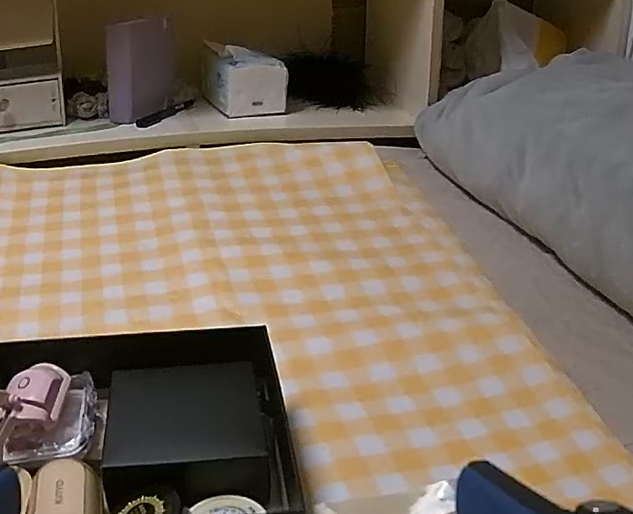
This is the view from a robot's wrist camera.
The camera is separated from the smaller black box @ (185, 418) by 400 mm.
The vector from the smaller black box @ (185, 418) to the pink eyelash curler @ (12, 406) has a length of 107 mm.
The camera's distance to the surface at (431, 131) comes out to 885 mm.
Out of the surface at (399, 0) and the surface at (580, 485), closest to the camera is the surface at (580, 485).
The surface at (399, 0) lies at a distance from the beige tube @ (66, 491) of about 876 mm.
